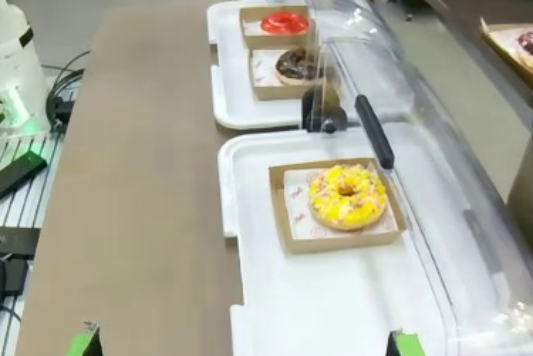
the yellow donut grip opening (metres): 0.09
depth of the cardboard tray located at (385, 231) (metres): 0.58
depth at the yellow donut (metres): 0.60
